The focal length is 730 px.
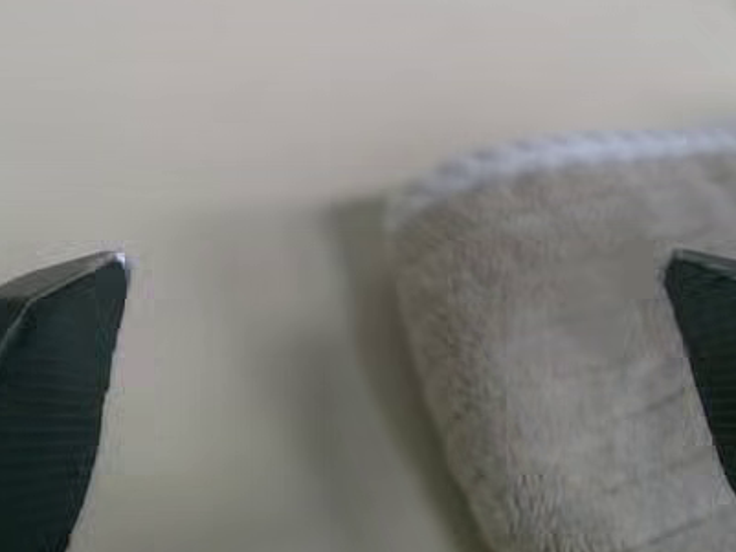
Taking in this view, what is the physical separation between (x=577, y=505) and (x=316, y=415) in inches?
2.00

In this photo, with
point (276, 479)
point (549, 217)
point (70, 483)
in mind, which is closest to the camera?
point (70, 483)

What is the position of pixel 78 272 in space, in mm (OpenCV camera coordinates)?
(-36, 0, 88)

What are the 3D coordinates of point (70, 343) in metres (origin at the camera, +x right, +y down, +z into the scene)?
(-0.033, 0.008, 0.081)

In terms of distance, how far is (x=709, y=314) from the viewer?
0.09 m

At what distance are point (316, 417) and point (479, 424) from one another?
3.1cm

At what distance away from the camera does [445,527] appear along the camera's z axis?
0.14m

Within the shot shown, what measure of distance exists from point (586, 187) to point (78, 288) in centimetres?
13.0

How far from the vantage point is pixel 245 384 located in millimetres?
144

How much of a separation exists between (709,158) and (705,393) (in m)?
0.13

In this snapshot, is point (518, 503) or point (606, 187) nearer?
point (518, 503)

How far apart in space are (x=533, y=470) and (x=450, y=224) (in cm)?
5.4

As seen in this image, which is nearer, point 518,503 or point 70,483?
point 70,483

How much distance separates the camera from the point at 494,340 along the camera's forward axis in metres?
0.15

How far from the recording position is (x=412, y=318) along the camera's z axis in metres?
0.15

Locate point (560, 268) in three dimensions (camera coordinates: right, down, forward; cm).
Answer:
(4.2, -0.2, 16.1)

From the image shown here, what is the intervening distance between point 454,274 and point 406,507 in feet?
0.16

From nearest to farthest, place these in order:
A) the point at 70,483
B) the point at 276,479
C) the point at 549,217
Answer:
the point at 70,483 → the point at 276,479 → the point at 549,217

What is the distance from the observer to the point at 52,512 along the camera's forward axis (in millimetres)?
73

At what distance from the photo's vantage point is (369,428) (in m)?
0.14

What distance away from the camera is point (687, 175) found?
0.19m

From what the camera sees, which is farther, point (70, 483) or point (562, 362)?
point (562, 362)

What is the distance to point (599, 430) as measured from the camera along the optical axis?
14.6 cm
